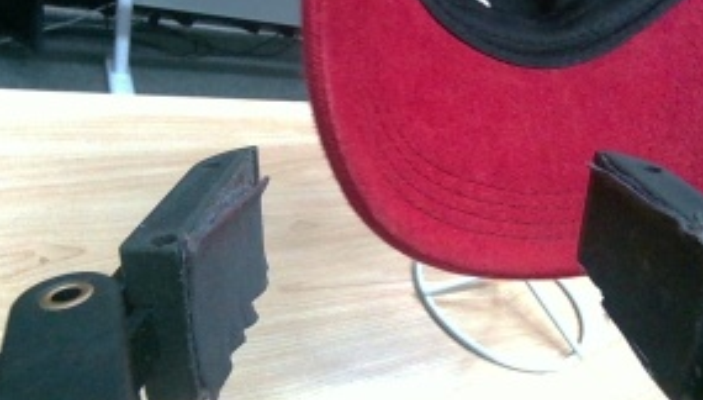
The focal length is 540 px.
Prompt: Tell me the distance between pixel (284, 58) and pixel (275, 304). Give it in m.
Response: 1.92m.

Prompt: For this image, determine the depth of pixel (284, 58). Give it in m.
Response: 2.14m.

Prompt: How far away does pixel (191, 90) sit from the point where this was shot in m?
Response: 1.72m.

